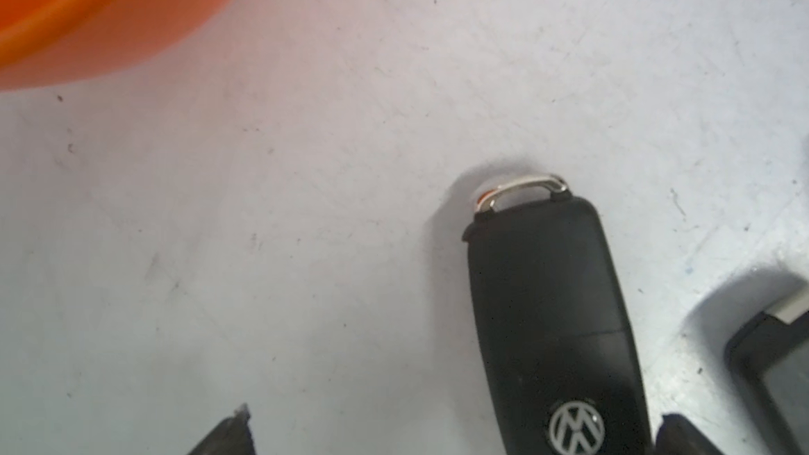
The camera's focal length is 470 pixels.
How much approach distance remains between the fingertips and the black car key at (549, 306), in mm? 15 mm
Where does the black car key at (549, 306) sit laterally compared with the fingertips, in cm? right 2.3 cm
